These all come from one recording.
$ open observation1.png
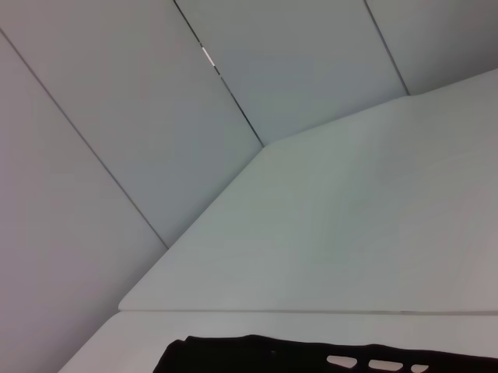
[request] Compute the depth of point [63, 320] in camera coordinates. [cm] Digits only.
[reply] 85.8
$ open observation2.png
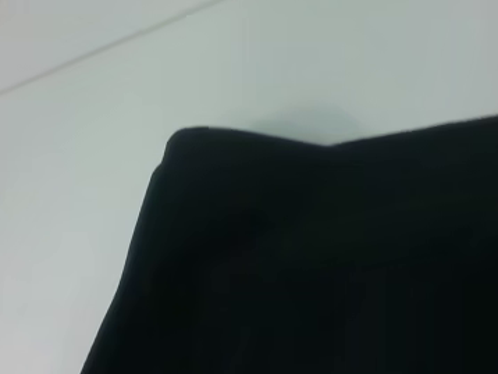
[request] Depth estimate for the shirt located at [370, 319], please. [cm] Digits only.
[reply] 28.4
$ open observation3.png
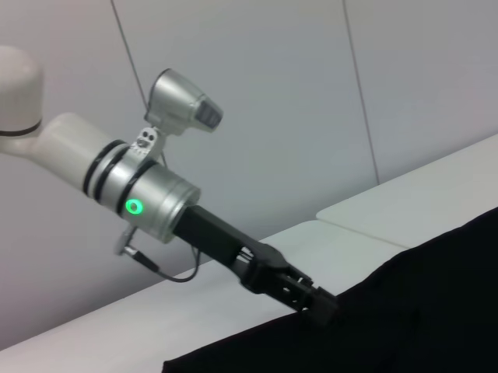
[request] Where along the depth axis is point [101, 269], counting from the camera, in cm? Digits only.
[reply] 78.7
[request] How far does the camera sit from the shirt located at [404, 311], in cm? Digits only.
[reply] 47.8
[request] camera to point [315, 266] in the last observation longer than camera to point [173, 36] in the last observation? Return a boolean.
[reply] False
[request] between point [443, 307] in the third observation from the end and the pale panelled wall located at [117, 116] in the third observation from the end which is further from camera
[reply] pale panelled wall located at [117, 116] in the third observation from the end
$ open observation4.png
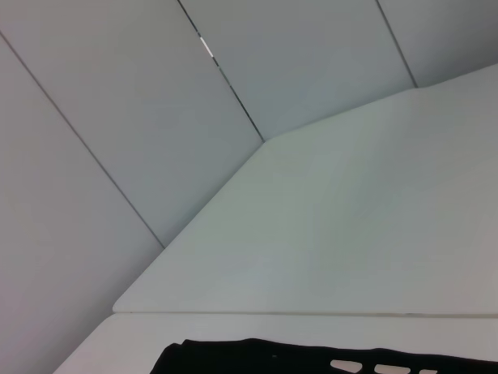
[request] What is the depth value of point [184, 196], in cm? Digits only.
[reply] 105.5
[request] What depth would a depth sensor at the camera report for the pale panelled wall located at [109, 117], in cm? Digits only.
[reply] 95.6
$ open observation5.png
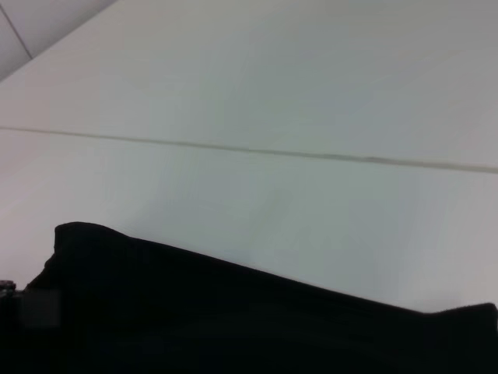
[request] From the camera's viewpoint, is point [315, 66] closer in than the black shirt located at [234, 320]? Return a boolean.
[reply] False
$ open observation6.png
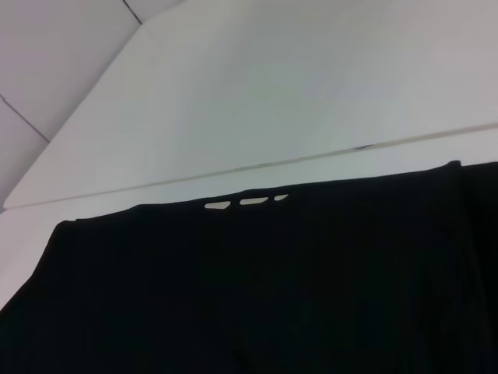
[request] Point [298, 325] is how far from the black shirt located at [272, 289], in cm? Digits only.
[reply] 4.3
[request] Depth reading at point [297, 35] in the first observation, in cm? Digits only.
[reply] 100.4
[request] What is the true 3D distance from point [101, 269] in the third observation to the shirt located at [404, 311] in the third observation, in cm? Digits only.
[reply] 50.7
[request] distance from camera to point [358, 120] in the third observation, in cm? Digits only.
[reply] 90.0
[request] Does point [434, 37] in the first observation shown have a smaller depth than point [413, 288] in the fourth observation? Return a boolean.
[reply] False
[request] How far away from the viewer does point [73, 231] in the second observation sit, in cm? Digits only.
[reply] 47.8
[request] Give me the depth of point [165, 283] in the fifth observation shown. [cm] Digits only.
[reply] 29.1
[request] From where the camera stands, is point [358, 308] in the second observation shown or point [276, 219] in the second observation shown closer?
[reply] point [358, 308] in the second observation shown
